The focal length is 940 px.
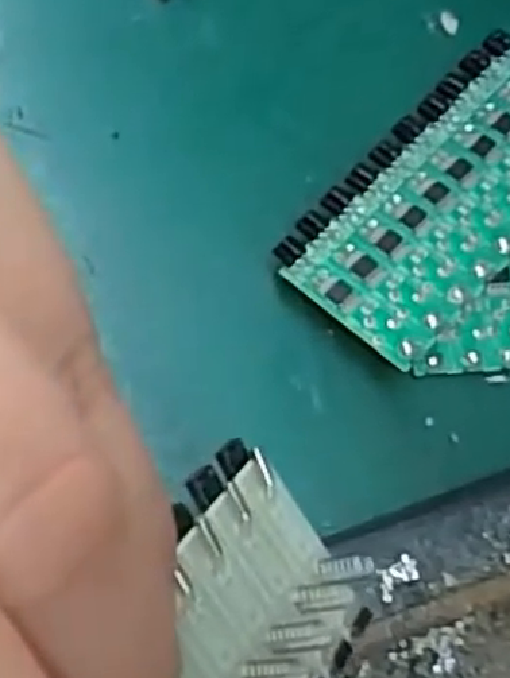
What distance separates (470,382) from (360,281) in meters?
0.03

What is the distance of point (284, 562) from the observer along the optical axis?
0.463ft

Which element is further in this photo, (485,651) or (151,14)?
(151,14)

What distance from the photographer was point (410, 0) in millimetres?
228

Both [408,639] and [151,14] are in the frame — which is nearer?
[408,639]

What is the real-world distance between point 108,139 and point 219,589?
11.4 cm

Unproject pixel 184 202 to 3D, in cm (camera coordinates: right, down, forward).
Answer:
(-1.6, -3.0, 20.5)

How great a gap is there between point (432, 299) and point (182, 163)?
6.1 cm

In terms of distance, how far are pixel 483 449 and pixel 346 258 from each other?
49 mm

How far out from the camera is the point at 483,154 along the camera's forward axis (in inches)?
8.29

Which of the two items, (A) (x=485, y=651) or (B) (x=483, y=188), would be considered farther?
(B) (x=483, y=188)

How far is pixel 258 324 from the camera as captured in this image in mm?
199

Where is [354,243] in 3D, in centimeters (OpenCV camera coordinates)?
(2.0, -1.9, 19.8)

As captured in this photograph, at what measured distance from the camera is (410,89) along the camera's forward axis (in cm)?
21.6

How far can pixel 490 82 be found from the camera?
8.57 inches

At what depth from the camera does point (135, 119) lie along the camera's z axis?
0.21 metres

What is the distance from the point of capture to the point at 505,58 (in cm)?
22.1

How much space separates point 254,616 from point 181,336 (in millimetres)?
77

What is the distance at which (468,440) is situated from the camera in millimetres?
201

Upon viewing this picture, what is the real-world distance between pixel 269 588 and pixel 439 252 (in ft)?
0.29

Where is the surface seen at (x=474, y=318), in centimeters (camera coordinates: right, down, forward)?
(4.5, -0.4, 20.4)
